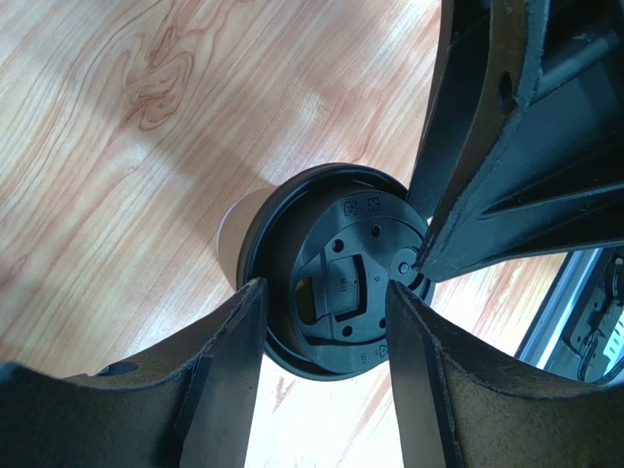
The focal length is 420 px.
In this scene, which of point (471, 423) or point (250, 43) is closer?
point (471, 423)

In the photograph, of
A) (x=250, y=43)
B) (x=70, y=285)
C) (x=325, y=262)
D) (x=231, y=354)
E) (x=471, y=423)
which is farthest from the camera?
(x=250, y=43)

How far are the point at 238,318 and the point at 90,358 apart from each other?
151mm

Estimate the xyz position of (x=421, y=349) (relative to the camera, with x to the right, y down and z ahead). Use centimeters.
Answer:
(2.4, 2.5, 9.1)

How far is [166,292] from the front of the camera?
229mm

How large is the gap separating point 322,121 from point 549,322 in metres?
0.309

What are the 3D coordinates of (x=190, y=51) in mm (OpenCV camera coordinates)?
(-62, -94, 218)

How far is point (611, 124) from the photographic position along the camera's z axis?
0.329ft

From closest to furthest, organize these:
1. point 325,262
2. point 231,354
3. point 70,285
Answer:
1. point 231,354
2. point 325,262
3. point 70,285

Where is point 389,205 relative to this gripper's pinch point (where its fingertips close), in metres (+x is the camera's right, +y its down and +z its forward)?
(0.024, -0.031, 0.010)

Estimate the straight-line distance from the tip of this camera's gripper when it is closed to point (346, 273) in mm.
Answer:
12

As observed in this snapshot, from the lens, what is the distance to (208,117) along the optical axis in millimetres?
227

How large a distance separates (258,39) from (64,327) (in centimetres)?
18.0

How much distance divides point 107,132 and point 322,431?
0.230m

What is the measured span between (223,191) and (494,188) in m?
0.156

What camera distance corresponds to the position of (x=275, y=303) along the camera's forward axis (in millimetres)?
150

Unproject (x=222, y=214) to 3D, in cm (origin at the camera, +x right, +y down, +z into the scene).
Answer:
(-4.9, -1.1, 23.7)

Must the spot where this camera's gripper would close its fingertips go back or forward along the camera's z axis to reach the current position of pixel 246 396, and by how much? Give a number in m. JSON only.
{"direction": "back", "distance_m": 0.035}

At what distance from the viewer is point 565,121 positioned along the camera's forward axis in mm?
100

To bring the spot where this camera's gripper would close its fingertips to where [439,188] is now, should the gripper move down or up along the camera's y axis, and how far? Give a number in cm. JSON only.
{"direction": "up", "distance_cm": 3.9}

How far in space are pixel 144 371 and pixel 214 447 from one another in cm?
2.3

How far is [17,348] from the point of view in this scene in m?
0.201

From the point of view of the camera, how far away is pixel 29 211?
19.6cm

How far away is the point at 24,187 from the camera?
0.194 m

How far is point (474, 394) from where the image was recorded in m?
0.059

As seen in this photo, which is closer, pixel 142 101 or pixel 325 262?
pixel 325 262

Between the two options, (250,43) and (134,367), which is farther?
(250,43)
